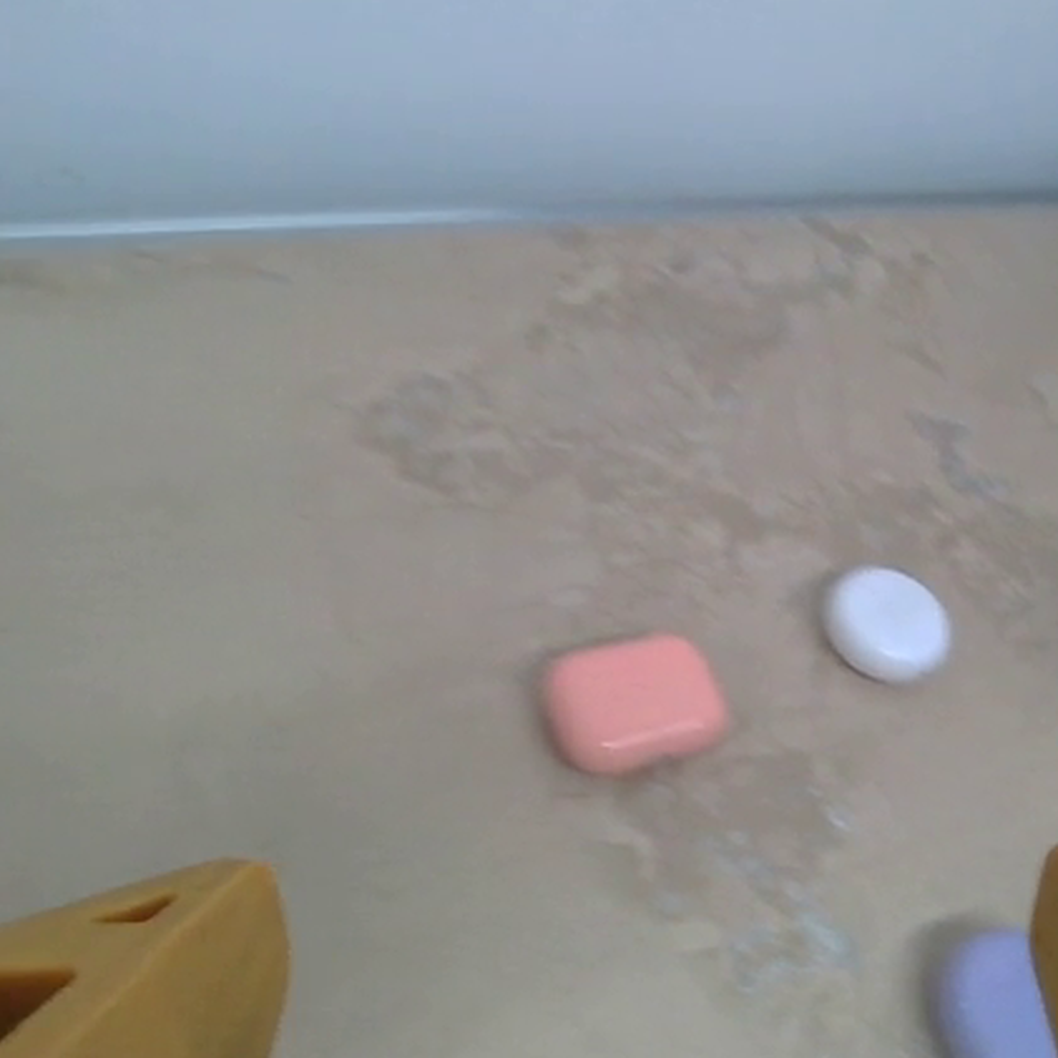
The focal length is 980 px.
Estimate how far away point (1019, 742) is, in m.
0.379
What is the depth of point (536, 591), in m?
0.379
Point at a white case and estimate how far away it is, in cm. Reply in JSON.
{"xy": [885, 624], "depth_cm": 37.8}
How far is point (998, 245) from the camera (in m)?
0.655
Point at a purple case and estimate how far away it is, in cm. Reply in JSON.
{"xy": [1001, 1016], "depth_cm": 28.5}
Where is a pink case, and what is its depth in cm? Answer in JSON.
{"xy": [634, 702], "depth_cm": 33.2}
